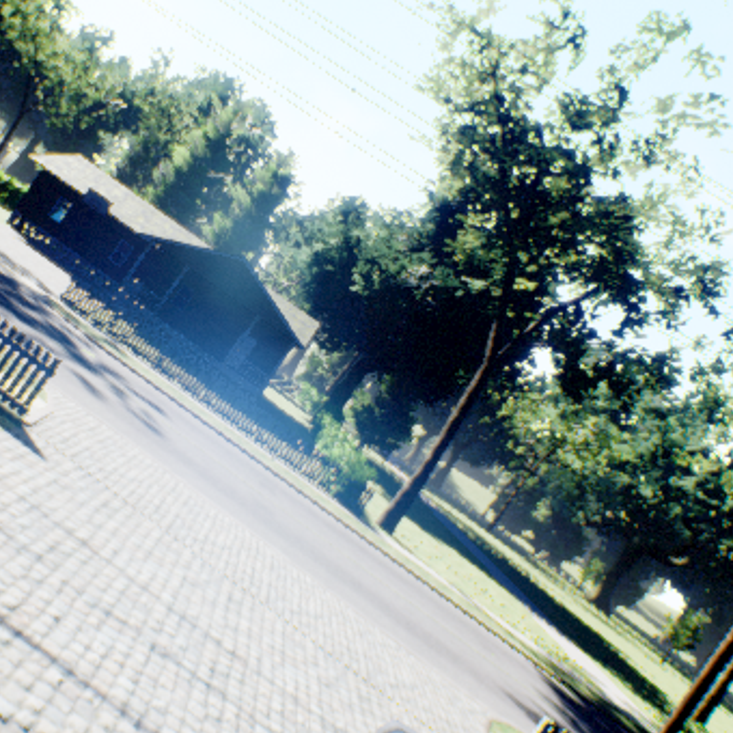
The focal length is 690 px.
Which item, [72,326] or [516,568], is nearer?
[72,326]

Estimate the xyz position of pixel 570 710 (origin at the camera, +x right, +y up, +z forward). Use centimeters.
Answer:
(559, -986, 2218)

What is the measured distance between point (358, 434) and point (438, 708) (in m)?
53.3

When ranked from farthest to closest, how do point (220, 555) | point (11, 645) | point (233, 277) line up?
point (233, 277) > point (220, 555) > point (11, 645)

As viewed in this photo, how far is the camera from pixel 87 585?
813cm

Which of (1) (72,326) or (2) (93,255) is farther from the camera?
(2) (93,255)

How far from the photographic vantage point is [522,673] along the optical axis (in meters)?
22.3

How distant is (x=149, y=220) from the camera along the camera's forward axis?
4438 centimetres

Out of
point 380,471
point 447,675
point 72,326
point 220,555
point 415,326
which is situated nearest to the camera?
point 220,555

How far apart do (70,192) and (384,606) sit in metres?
35.6

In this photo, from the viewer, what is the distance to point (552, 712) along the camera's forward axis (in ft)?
66.4

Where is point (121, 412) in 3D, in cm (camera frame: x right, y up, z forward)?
(-630, -118, 1691)

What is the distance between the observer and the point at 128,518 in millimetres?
10973

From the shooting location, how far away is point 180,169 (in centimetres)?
7276

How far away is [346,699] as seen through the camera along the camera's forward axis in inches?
425

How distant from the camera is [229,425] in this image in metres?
26.6

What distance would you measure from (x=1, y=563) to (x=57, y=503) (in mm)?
2430

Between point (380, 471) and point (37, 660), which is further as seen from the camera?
point (380, 471)

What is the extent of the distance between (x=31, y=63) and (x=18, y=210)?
41.2 m

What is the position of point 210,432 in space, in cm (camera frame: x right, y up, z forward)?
(-544, -221, 2315)

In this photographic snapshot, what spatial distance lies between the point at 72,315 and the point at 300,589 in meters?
16.0

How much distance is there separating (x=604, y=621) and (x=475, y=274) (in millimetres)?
44644

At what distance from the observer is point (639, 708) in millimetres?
33412
